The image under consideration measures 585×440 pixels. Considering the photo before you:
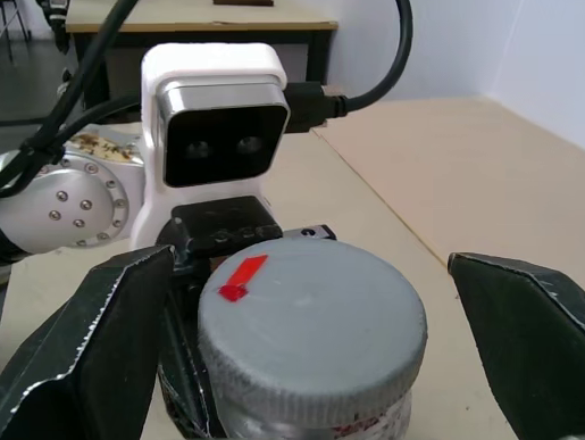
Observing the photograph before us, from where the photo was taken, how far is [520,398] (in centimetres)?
7.8

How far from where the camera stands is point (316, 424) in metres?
0.079

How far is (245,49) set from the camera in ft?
0.475

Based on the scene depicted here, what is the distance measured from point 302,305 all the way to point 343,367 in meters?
0.017

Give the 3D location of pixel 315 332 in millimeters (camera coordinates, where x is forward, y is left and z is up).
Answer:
(89, -4, -22)

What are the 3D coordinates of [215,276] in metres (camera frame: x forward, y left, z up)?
(0.102, 0.018, -0.013)

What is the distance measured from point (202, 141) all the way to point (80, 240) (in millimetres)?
132

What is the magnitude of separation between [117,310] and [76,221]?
182 millimetres

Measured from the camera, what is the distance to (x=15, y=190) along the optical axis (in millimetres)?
187

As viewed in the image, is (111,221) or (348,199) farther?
(348,199)

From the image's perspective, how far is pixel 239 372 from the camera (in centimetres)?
8.2

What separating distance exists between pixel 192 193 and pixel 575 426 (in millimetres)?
135

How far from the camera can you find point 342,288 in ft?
0.329

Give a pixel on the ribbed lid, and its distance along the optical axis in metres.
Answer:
(312, 328), 0.090 metres

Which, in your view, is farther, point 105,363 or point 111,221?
point 111,221

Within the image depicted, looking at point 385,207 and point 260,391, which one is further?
point 385,207

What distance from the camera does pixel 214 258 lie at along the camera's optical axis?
151 millimetres

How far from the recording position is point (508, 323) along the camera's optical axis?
82mm
